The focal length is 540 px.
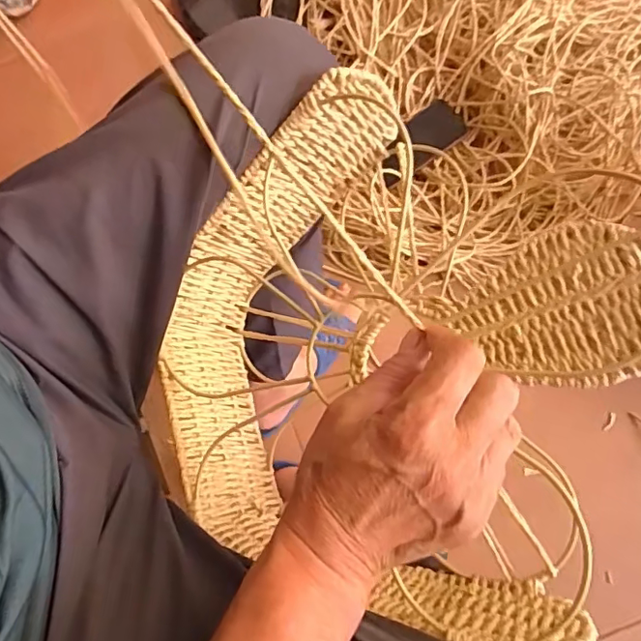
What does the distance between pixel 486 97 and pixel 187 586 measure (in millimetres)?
803

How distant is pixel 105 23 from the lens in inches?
38.65

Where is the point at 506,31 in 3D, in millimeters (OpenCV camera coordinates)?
(263, -416, 852)

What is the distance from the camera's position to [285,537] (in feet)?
0.927

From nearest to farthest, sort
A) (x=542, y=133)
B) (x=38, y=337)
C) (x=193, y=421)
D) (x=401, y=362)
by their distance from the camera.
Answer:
1. (x=401, y=362)
2. (x=38, y=337)
3. (x=193, y=421)
4. (x=542, y=133)

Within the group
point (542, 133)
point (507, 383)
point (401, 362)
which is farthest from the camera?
point (542, 133)

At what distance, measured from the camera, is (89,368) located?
392 mm

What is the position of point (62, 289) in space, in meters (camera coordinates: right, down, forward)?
(-0.187, -0.021, 0.374)

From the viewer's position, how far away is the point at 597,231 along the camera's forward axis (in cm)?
39.7

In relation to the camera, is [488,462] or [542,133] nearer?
[488,462]

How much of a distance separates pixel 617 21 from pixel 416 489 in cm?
95.3

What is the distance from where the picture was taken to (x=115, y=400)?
1.352 feet

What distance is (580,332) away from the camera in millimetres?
390

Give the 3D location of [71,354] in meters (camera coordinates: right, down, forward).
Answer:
(-0.184, 0.026, 0.380)

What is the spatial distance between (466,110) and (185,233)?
62.1cm

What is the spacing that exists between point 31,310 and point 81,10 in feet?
3.004

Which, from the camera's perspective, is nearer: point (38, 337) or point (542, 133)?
point (38, 337)

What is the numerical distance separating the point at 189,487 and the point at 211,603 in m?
0.094

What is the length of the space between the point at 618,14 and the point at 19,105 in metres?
0.990

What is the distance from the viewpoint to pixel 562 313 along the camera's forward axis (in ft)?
1.305

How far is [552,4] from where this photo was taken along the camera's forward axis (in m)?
0.914

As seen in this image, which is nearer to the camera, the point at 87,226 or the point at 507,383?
the point at 507,383

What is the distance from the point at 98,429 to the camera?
1.255ft
